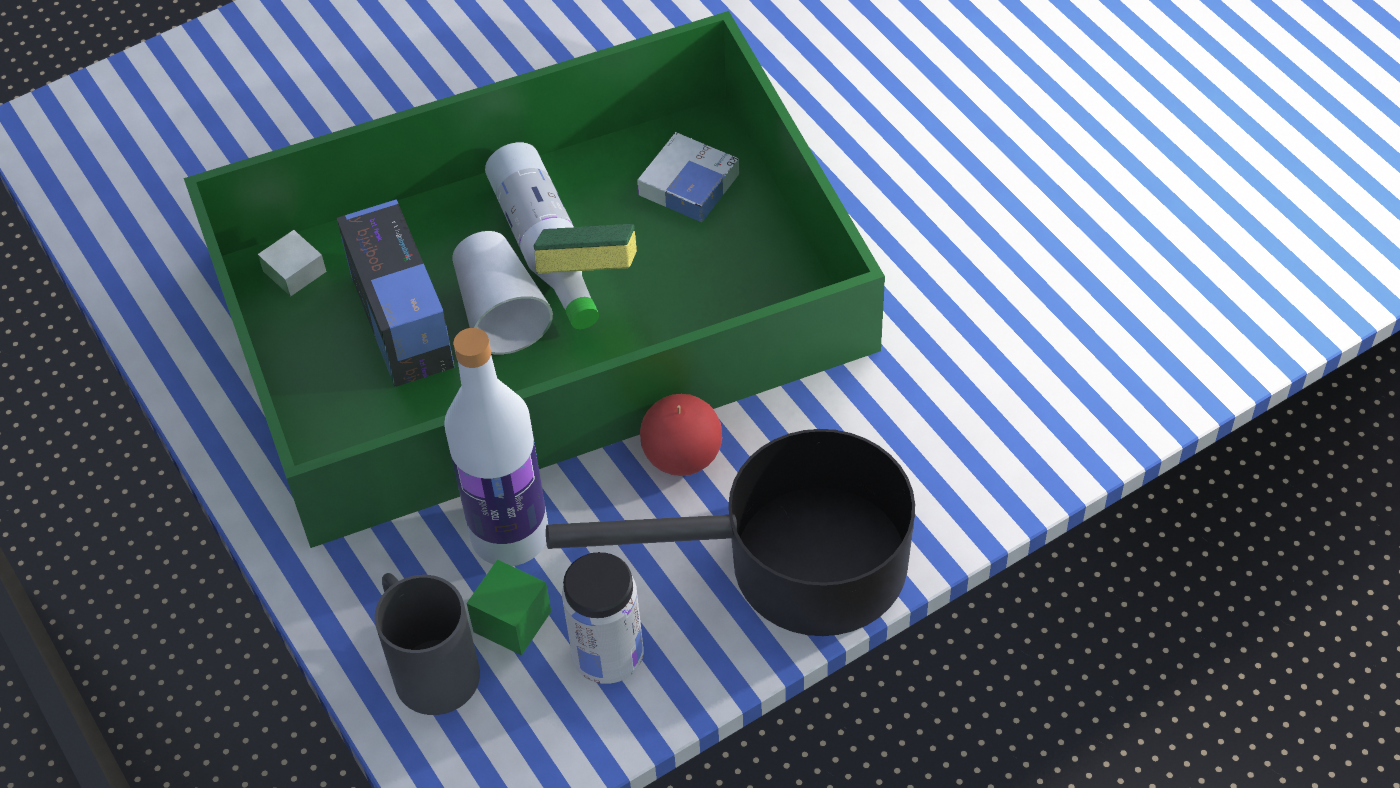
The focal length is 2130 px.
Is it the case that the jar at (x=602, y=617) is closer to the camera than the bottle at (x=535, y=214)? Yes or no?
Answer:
yes
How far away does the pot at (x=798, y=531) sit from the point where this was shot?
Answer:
around 2.0 m
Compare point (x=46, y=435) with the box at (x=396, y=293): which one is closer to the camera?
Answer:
the box at (x=396, y=293)
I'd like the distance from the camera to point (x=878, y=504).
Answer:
around 2.0 m
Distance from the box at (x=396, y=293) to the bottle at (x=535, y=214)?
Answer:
around 0.2 m
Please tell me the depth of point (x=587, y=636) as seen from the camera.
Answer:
around 1.9 m
